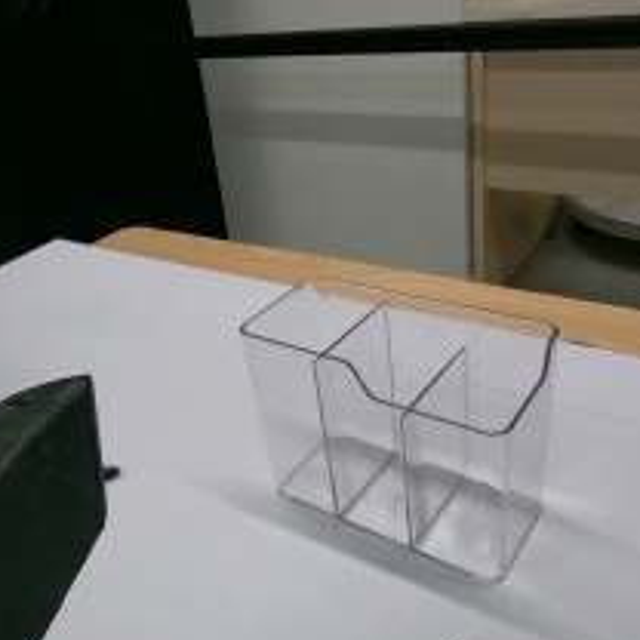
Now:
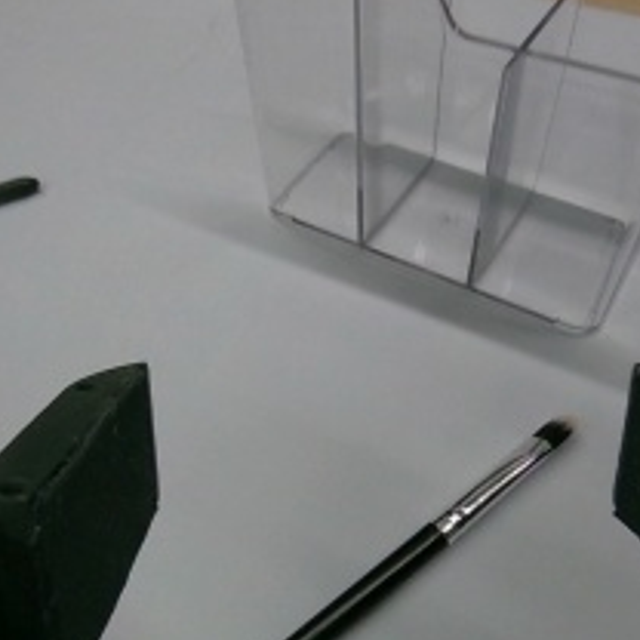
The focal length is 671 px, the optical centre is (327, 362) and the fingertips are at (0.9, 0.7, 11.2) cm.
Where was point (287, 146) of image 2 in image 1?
[293, 445]
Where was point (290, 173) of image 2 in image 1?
[293, 465]
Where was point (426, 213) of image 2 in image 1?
[386, 493]
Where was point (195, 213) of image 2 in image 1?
[226, 493]
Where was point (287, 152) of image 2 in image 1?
[292, 449]
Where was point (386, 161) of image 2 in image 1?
[350, 461]
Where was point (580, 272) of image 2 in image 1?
[491, 538]
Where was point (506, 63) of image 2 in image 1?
[400, 416]
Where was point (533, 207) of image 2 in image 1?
[463, 488]
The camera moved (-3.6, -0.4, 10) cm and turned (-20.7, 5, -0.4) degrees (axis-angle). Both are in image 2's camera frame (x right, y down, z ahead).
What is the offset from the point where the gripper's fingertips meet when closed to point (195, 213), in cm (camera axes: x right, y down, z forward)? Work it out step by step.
In image 1: (226, 493)
Lens distortion: small
Without the rotation = (226, 493) rotated by (20.7, -5, 0.4) degrees = (165, 247)
Shift in y = 247 - 213 = 34 px
Pixels from centre = 247 - 362 = -115 px
Depth = (focal length * move down - pixels from centre * move ahead) / shift = (671 * (-0.4) - (-115) * 10) / 34 = (-268.4 - (-1150)) / 34 = 881.6 / 34 = 25.9 cm
Right of the camera = (x - centre x) * depth / focal length = (195 - 327) * 25.9 / 671 = -5.1 cm
Down from the camera = (y - centre y) * depth / focal length = (213 - 362) * 25.9 / 671 = -5.8 cm
Offset = (right, down, depth) - fingertips = (-5.1, -5.8, 25.9) - (0.9, 0.7, 11.2) = (-6.0, -6.5, 14.7) cm
Between the fingers? no
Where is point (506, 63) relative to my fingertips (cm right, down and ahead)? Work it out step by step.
In image 1: (400, 416)
Lens distortion: small
Without the rotation = (400, 416) rotated by (20.7, -5, 0.4) degrees = (343, 169)
Shift in x = 343 - 506 = -163 px
Pixels from centre = 343 - 327 = 16 px
Depth = (focal length * move right - pixels from centre * move ahead) / shift = (671 * (-3.6) - 16 * 10) / (-163) = (-2415.6 - 160) / (-163) = -2575.6 / (-163) = 15.8 cm
Right of the camera = (x - centre x) * depth / focal length = (506 - 327) * 15.8 / 671 = 4.2 cm
Down from the camera = (y - centre y) * depth / focal length = (63 - 362) * 15.8 / 671 = -7.0 cm
Offset = (right, down, depth) - fingertips = (4.2, -7.0, 15.8) - (0.9, 0.7, 11.2) = (3.3, -7.7, 4.6) cm
Between the fingers? no
